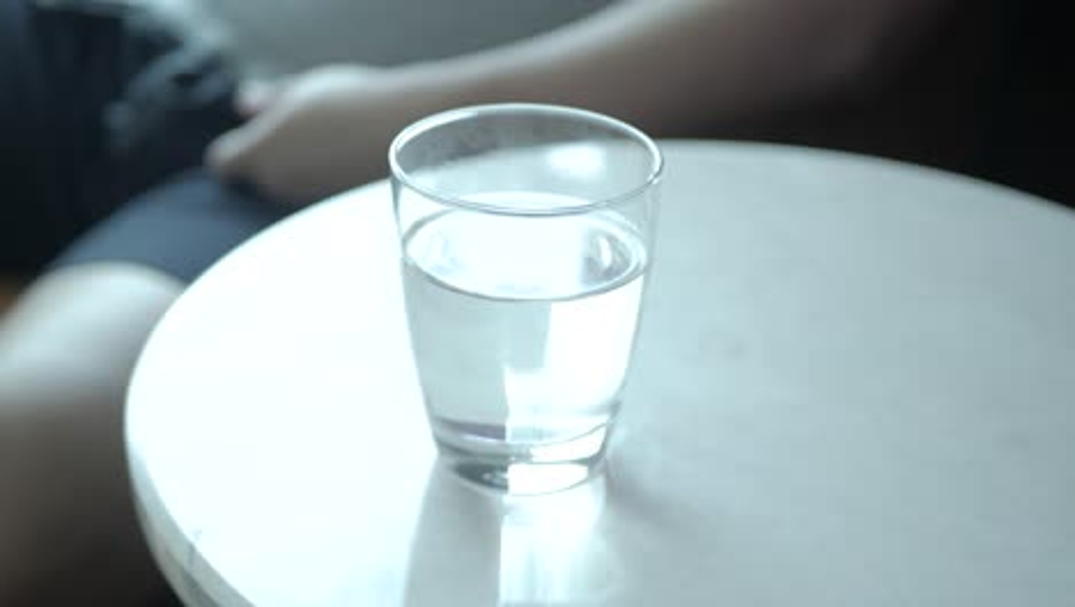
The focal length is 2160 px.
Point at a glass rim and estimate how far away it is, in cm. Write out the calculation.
Location: (531, 111)
Edge pixels: (389, 152), (662, 162)
Size in pixels = √((662 - 389)² + (162 - 152)²) = 273 px
True size ≈ 8.7 cm
Distance = focal length × true size / size in pixels = 2160 × 8.7 / 273 = 68.8 cm
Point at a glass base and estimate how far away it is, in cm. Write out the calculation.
Location: (524, 463)
Edge pixels: (446, 460), (602, 463)
Size in pixels = √((602 - 446)² + (463 - 460)²) = 156 px
True size ≈ 4.8 cm
Distance = focal length × true size / size in pixels = 2160 × 4.8 / 156 = 66.5 cm
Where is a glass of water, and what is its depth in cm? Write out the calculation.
Location: (522, 283)
Edge pixels: (522, 490), (527, 104)
Size in pixels = √((527 - 522)² + (490 - 104)²) = 386 px
True size ≈ 11.7 cm
Distance = focal length × true size / size in pixels = 2160 × 11.7 / 386 = 65.5 cm
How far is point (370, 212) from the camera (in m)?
0.843
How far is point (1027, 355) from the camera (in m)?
0.744
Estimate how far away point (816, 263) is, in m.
0.806
